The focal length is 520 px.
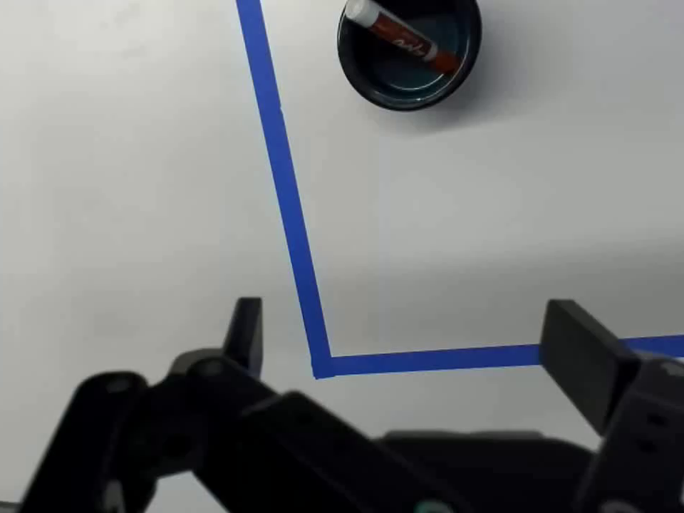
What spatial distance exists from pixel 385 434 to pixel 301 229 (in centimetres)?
25.8

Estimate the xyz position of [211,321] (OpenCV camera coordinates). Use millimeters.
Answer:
(-153, 76, 600)

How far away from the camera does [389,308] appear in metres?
0.556

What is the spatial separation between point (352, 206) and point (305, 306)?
0.125 m

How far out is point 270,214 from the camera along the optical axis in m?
0.546

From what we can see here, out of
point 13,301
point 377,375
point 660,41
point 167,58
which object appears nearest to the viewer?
point 660,41

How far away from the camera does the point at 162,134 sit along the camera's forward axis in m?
0.538

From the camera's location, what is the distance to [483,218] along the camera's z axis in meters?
0.510

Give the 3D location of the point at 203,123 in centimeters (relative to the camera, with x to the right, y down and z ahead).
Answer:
(-14.2, -13.6, 52.7)

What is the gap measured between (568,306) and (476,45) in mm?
293

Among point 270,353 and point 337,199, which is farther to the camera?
point 270,353

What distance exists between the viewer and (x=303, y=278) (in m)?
0.564

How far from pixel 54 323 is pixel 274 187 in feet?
1.155

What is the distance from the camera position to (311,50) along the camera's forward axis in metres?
0.487

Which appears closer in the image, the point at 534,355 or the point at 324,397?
the point at 534,355

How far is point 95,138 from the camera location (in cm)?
55.3

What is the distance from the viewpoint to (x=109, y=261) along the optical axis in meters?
0.599
